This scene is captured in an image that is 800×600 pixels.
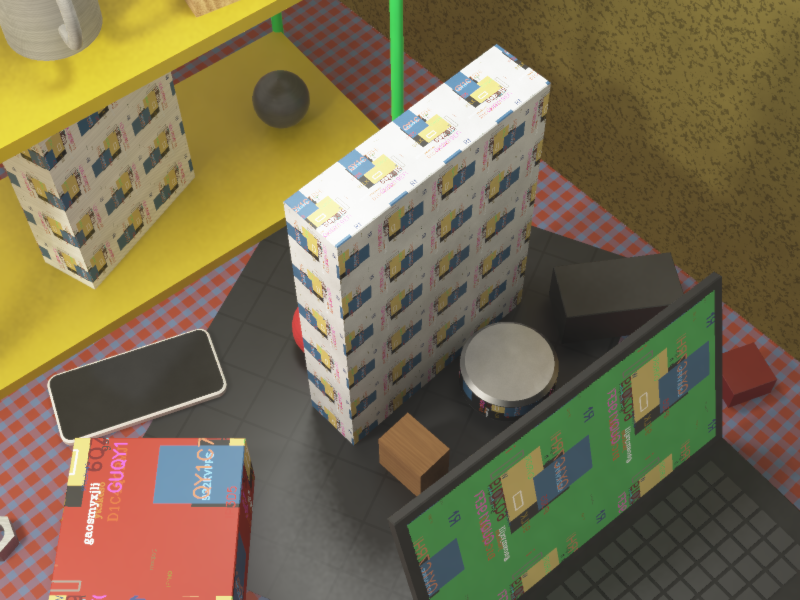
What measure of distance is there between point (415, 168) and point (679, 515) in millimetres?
381

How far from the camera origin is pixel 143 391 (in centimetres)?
109.3

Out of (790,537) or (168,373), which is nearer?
(790,537)

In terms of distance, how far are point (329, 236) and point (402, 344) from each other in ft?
0.661

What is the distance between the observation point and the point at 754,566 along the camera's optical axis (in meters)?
0.998

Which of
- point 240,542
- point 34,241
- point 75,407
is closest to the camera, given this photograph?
point 240,542

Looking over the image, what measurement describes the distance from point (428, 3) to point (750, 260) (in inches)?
21.15

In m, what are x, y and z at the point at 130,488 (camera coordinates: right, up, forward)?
(-0.209, -0.146, 0.972)

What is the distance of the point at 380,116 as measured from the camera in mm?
1273

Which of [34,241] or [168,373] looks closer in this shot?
[168,373]

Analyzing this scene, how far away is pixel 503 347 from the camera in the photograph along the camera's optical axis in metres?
1.084

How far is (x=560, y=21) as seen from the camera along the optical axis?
4.726 ft

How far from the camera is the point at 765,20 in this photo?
3.918ft

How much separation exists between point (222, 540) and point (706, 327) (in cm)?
40.1

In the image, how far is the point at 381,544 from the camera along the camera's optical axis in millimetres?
1024

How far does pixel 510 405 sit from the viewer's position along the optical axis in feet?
3.466

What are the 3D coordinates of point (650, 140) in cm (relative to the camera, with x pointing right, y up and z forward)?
(28.9, 18.4, 144.5)
